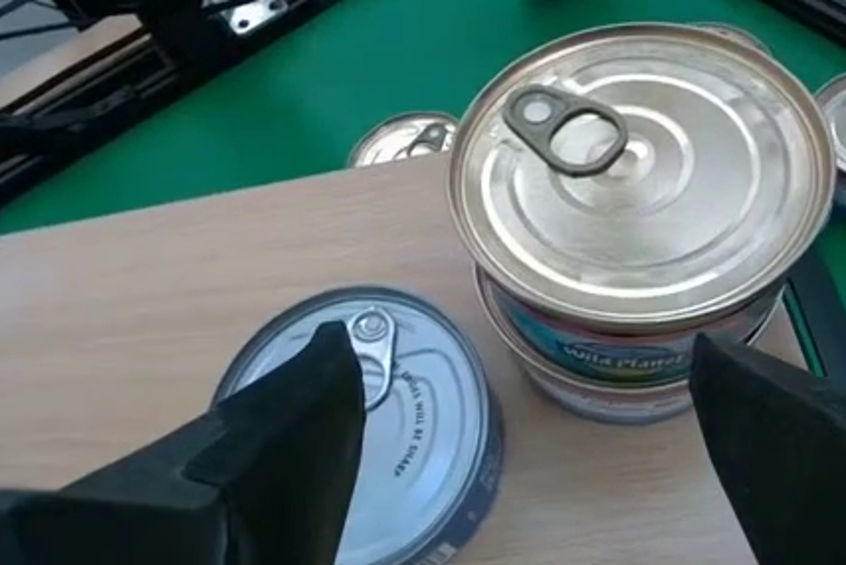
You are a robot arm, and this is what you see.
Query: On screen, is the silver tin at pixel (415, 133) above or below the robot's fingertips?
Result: Above.
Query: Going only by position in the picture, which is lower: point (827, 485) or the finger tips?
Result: Point (827, 485).
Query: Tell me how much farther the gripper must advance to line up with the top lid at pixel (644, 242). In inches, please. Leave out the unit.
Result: 1.3
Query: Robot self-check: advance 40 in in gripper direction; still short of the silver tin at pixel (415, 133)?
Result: Nope.
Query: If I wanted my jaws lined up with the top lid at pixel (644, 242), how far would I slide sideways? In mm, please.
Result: 26 right
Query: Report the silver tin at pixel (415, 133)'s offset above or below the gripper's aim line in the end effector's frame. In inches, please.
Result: 1.3 down
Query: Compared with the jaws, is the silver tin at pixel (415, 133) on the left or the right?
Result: left
